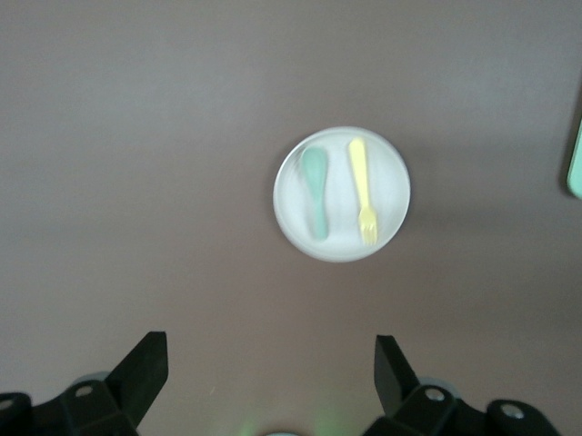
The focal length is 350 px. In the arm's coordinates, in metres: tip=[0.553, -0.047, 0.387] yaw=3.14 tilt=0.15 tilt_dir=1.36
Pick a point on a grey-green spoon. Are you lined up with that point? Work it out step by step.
Grey-green spoon: pixel (316, 191)
Where the gripper would land: (295, 202)
Error right in the image ≈ 0.032 m
Error up in the image ≈ 0.017 m
Image right, in the arm's axes = (cos(yaw), sin(yaw)) = (cos(3.14), sin(3.14)) = (-1.000, 0.002)
Image up, in the arm's axes = (-sin(yaw), cos(yaw)) = (-0.002, -1.000)
Move = error right × image right + error up × image up = 0.032 × (-1.000, 0.002) + 0.017 × (-0.002, -1.000) = (-0.032, -0.017) m
New position = tip + move = (0.553, -0.047) + (-0.032, -0.017) = (0.521, -0.064) m
Distance to move = √((-0.032)² + (-0.017)²) = 0.036 m
Lined up (within 0.02 m)? 0.036 ≥ 0.02, so no
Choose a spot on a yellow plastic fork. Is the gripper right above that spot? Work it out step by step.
Yellow plastic fork: pixel (363, 186)
Where the gripper would land: (295, 202)
Error right in the image ≈ 0.103 m
Error up in the image ≈ 0.023 m
Image right, in the arm's axes = (cos(yaw), sin(yaw)) = (cos(3.14), sin(3.14)) = (-1.000, 0.002)
Image up, in the arm's axes = (-sin(yaw), cos(yaw)) = (-0.002, -1.000)
Move = error right × image right + error up × image up = 0.103 × (-1.000, 0.002) + 0.023 × (-0.002, -1.000) = (-0.103, -0.023) m
New position = tip + move = (0.553, -0.047) + (-0.103, -0.023) = (0.450, -0.070) m
Distance to move = √((-0.103)² + (-0.023)²) = 0.106 m
Lined up (within 0.02 m)? 0.106 ≥ 0.02, so no
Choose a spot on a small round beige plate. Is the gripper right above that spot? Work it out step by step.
Small round beige plate: pixel (390, 191)
Where the gripper would land: (295, 202)
Error right in the image ≈ 0.145 m
Error up in the image ≈ 0.015 m
Image right, in the arm's axes = (cos(yaw), sin(yaw)) = (cos(3.14), sin(3.14)) = (-1.000, 0.002)
Image up, in the arm's axes = (-sin(yaw), cos(yaw)) = (-0.002, -1.000)
Move = error right × image right + error up × image up = 0.145 × (-1.000, 0.002) + 0.015 × (-0.002, -1.000) = (-0.145, -0.015) m
New position = tip + move = (0.553, -0.047) + (-0.145, -0.015) = (0.408, -0.062) m
Distance to move = √((-0.145)² + (-0.015)²) = 0.146 m
Lined up (within 0.02 m)? 0.146 ≥ 0.02, so no
